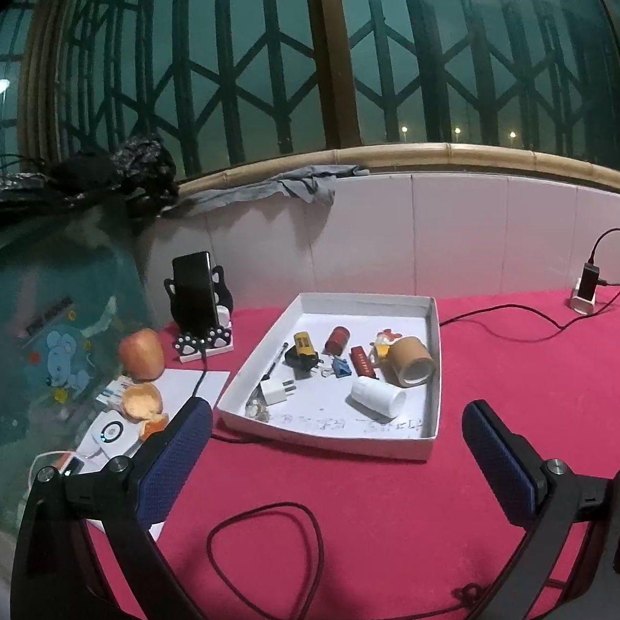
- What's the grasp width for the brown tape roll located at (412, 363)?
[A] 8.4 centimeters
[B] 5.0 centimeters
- [B] 5.0 centimeters
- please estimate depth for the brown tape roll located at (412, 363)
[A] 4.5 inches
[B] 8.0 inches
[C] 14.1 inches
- [C] 14.1 inches
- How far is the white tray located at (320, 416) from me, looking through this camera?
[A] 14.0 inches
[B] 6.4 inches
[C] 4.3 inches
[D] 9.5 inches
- [A] 14.0 inches
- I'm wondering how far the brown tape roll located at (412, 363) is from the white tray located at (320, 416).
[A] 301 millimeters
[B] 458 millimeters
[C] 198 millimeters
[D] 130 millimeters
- [D] 130 millimeters
